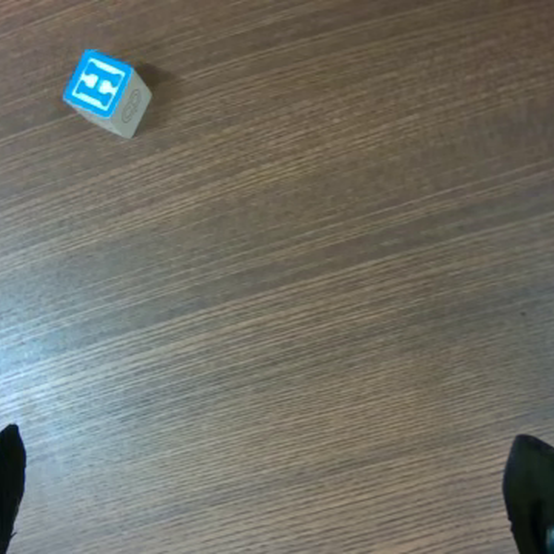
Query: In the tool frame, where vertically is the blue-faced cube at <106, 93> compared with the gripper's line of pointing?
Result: up 5.0 cm
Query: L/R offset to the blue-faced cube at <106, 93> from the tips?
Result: left 8.4 cm
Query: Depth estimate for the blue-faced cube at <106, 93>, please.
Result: about 25.9 cm
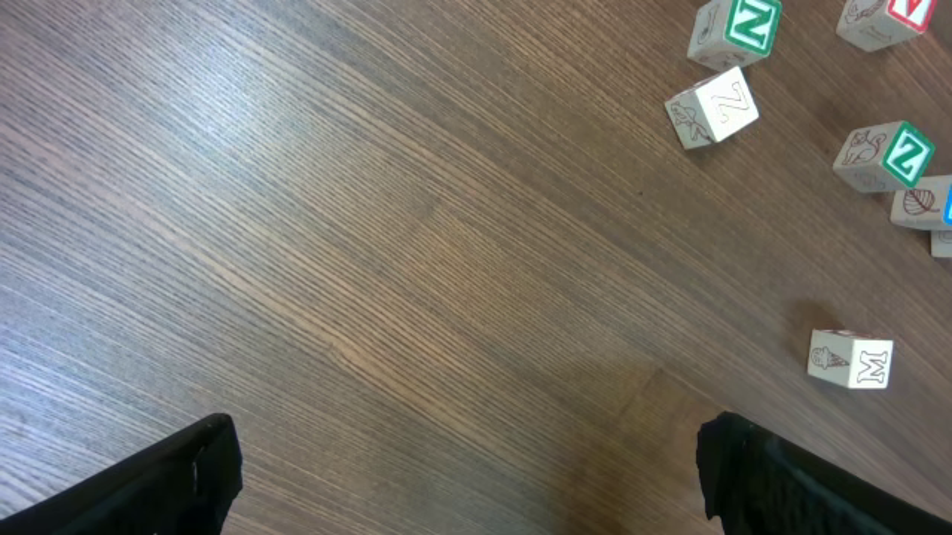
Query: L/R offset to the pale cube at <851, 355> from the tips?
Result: right 22.3 cm
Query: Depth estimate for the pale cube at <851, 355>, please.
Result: about 28.4 cm
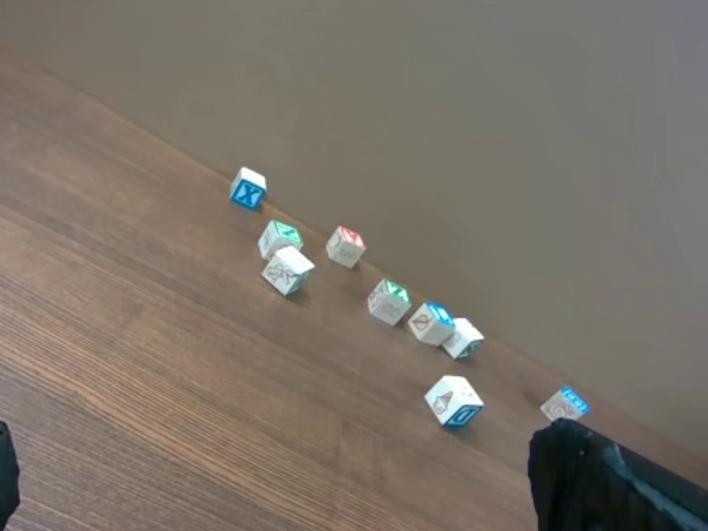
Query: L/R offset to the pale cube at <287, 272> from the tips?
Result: right 0.3 cm
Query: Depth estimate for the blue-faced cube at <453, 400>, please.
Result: about 44.6 cm
